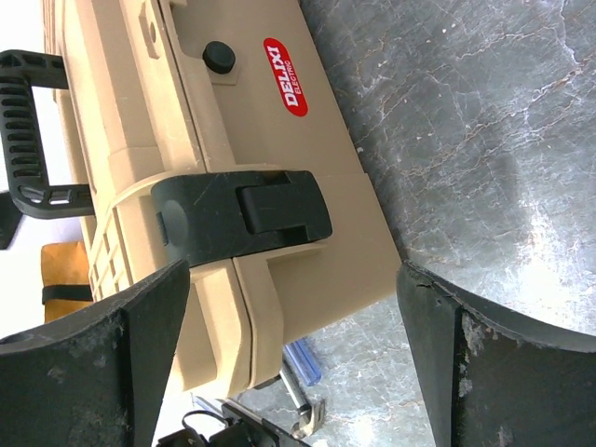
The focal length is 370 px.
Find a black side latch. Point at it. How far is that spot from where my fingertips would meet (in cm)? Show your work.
Where the fingertips would meet: pixel (291, 267), depth ≈ 14.9 cm
Black side latch: pixel (226, 214), depth ≈ 20.1 cm
Forward = object depth - fingertip depth = 20.1 - 14.9 = 5.2 cm
Right of the fingertips ≈ -3.6 cm
Down from the fingertips ≈ -2.3 cm
Distance = √(forward² + right² + down²) = √(5.2² + (-3.6)² + (-2.3)²) = 6.7 cm
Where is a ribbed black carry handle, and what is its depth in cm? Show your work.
Location: (25, 70)
Edges: (23, 51), (54, 218)
Span in the image = √((54 - 23)² + (218 - 51)²) = 170 px
Actual span ≈ 13.7 cm
Distance = focal length × actual span / span in the image = 370 × 13.7 / 170 = 29.8 cm
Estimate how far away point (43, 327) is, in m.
0.08
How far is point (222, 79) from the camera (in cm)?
25.7
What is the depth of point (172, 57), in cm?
22.1
